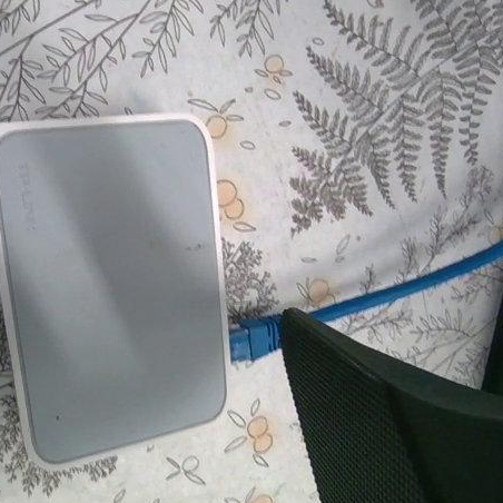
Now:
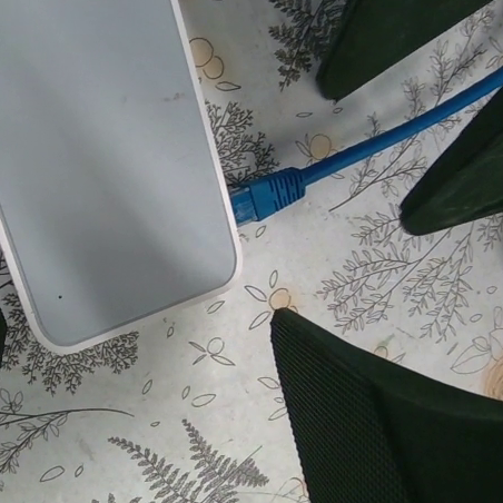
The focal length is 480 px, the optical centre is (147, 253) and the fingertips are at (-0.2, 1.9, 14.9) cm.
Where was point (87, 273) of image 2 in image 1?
[86, 398]
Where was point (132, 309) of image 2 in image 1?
[120, 436]
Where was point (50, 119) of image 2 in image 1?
[79, 255]
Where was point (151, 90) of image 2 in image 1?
[177, 239]
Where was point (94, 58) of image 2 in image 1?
[129, 204]
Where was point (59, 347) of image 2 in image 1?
[46, 463]
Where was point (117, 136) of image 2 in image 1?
[138, 277]
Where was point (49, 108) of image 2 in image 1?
[80, 245]
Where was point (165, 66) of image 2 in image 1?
[192, 218]
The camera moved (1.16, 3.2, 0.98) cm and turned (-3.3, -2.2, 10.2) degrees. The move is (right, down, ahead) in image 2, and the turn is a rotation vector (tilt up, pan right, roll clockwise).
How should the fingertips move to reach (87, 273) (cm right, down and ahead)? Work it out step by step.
Match in image 1: (86, 398)
Lens distortion: small
With the camera's turn undone = (86, 398) rotated by (3.3, 2.2, -10.2) degrees = (129, 375)
Parallax in y = 375 − 273 = 102 px
Pixels from centre = 375 − 253 = 122 px
Depth = (focal length × move down − pixels from centre × move ahead) ÷ parallax = (480 × 3.2 − 122 × 0.98) ÷ 102 = (1536 − 119.56) ÷ 102 = 1416.44 ÷ 102 = 13.9 cm
Right of the camera = (x − centre x) × depth ÷ focal length = (87 − 147) × 13.9 ÷ 480 = -1.7 cm
Down from the camera = (y − centre y) × depth ÷ focal length = (273 − 253) × 13.9 ÷ 480 = 0.6 cm
From the fingertips = (right, down, depth) − fingertips = (-1.7, 0.6, 13.9) − (-0.2, 1.9, 14.9) = (-1.5, -1.3, -1.0) cm
Would closing now pinch that exact spot? maybe
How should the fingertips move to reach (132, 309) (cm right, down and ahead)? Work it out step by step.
Match in image 1: (120, 436)
Lens distortion: small
With the camera's turn undone = (120, 436) rotated by (3.3, 2.2, -10.2) degrees = (168, 405)
Parallax in y = 405 − 309 = 96 px
Pixels from centre = 405 − 253 = 152 px
Depth = (focal length × move down − pixels from centre × move ahead) ÷ parallax = (480 × 3.2 − 152 × 0.98) ÷ 96 = (1536 − 148.96) ÷ 96 = 1387.04 ÷ 96 = 14.4 cm
Right of the camera = (x − centre x) × depth ÷ focal length = (132 − 147) × 14.4 ÷ 480 = -0.5 cm
Down from the camera = (y − centre y) × depth ÷ focal length = (309 − 253) × 14.4 ÷ 480 = 1.7 cm
From the fingertips = (right, down, depth) − fingertips = (-0.5, 1.7, 14.4) − (-0.2, 1.9, 14.9) = (-0.3, -0.2, -0.5) cm
Would closing now pinch that exact spot? yes
